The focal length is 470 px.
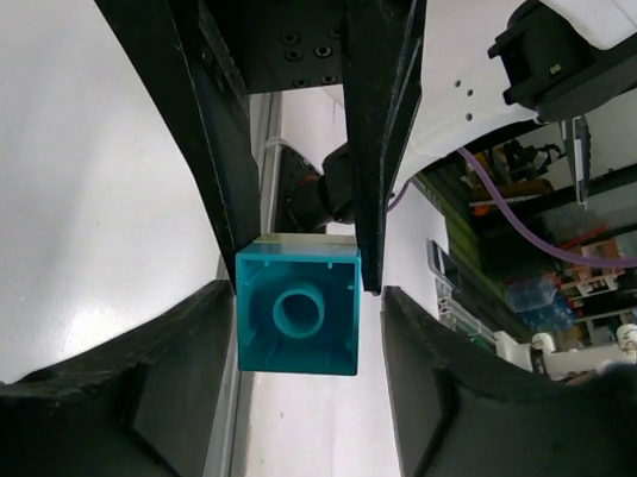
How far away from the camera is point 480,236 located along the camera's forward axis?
14.132ft

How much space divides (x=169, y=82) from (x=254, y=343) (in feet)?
0.23

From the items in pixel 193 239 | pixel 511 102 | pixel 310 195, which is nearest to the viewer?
pixel 511 102

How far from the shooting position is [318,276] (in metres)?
0.12

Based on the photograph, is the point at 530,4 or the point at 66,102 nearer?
the point at 530,4

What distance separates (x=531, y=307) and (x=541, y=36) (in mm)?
4359

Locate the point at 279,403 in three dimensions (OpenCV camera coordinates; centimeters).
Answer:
(-4.3, 18.2, 51.4)

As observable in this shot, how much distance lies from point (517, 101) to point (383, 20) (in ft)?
1.10

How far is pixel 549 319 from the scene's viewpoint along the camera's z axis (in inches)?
176.43

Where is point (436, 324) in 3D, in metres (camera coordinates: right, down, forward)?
(0.027, 0.020, 0.106)

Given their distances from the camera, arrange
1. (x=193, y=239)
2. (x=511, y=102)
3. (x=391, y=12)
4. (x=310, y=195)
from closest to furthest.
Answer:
(x=391, y=12) < (x=511, y=102) < (x=193, y=239) < (x=310, y=195)

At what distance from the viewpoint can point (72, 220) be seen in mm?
396

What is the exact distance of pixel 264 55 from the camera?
15.5 cm

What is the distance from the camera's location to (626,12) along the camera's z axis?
301 mm

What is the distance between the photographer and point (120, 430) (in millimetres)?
73

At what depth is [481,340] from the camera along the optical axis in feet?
3.46

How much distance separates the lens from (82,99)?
0.44 metres

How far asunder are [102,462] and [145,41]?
0.09 meters

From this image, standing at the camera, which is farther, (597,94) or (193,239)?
(193,239)

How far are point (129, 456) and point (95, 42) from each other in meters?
0.50

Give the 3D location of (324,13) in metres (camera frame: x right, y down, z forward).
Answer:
(0.002, -0.067, 0.140)

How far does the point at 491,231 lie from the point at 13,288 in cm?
432.8

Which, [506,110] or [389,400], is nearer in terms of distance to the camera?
[506,110]
